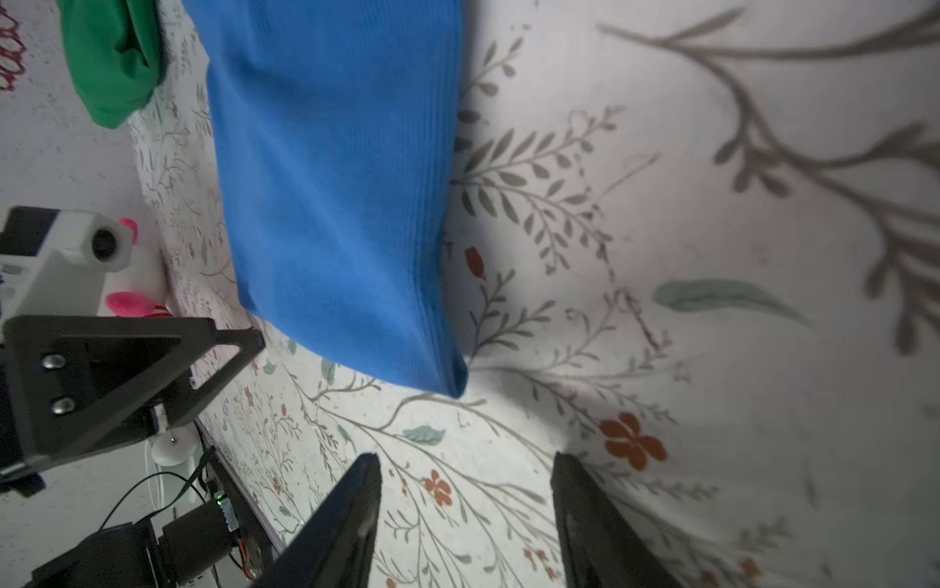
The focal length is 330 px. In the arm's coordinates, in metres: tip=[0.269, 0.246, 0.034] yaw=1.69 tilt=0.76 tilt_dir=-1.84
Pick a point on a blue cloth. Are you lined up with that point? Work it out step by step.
Blue cloth: at (334, 80)
Going straight down, the gripper lands at: (503, 438)
Gap right in the image ≈ -0.056 m
Gap up in the image ≈ 0.108 m
Image right, in the arm's axes = (cos(yaw), sin(yaw)) = (cos(1.69), sin(1.69)) = (-0.119, 0.993)
Image up, in the arm's axes = (-sin(yaw), cos(yaw)) = (-0.993, -0.119)
Move = gap right · image right + gap up · image up = -0.056 · (-0.119, 0.993) + 0.108 · (-0.993, -0.119) = (-0.101, -0.068) m
New position = tip + move = (0.269, 0.246) + (-0.101, -0.068) = (0.168, 0.178) m
Length of the move = √((-0.101)² + (-0.068)²) = 0.122 m
Lined up (within 0.02 m)? 0.122 ≥ 0.02, so no
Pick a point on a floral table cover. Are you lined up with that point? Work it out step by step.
Floral table cover: at (690, 260)
Going straight down, the gripper lands at: (503, 438)
Gap right in the image ≈ 0.045 m
Gap up in the image ≈ 0.059 m
Image right, in the arm's axes = (cos(yaw), sin(yaw)) = (cos(1.69), sin(1.69)) = (-0.119, 0.993)
Image up, in the arm's axes = (-sin(yaw), cos(yaw)) = (-0.993, -0.119)
Move = gap right · image right + gap up · image up = 0.045 · (-0.119, 0.993) + 0.059 · (-0.993, -0.119) = (-0.064, 0.038) m
New position = tip + move = (0.269, 0.246) + (-0.064, 0.038) = (0.205, 0.284) m
Length of the move = √((-0.064)² + 0.038²) = 0.074 m
Lined up (within 0.02 m)? 0.074 ≥ 0.02, so no
